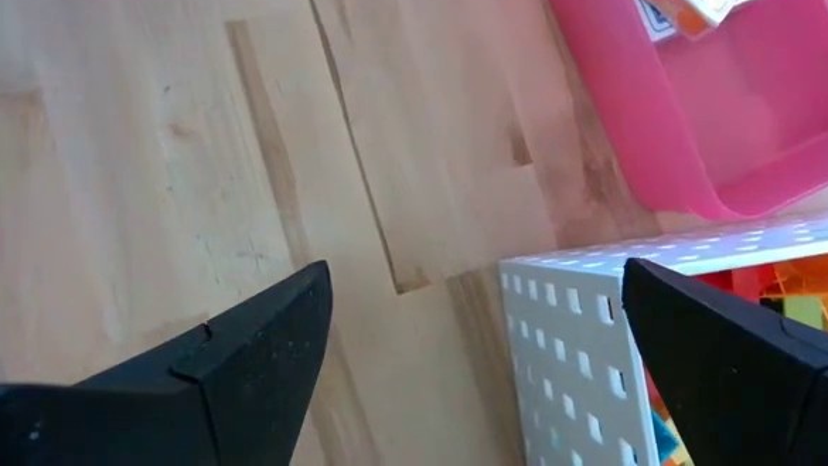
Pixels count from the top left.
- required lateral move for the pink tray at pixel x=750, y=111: right
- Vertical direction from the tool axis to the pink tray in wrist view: up
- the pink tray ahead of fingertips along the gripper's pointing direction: 0.174 m
